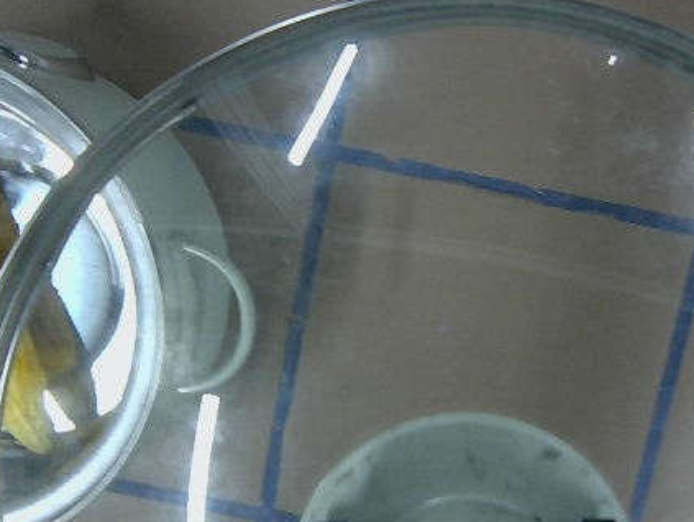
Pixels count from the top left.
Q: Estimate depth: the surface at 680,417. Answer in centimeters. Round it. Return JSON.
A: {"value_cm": 47}
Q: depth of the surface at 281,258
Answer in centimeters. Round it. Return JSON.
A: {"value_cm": 46}
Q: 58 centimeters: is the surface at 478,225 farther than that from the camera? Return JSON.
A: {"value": false}
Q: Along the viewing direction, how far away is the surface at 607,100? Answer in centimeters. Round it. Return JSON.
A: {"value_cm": 43}
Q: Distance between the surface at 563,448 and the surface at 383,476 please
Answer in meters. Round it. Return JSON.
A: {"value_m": 0.04}
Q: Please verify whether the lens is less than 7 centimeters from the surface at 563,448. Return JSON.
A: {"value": false}
